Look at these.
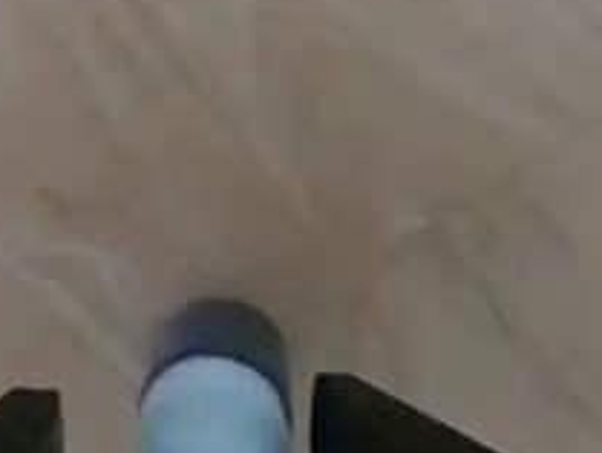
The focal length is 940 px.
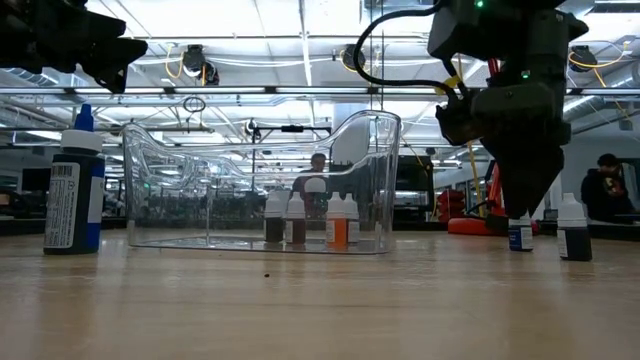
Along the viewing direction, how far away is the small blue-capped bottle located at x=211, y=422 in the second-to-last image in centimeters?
10.1 centimetres
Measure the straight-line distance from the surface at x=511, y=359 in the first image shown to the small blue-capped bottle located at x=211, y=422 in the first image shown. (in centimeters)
5.1 centimetres
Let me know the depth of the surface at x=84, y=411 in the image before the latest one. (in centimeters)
13.4 centimetres
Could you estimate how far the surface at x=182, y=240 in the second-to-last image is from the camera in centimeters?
12.9 centimetres
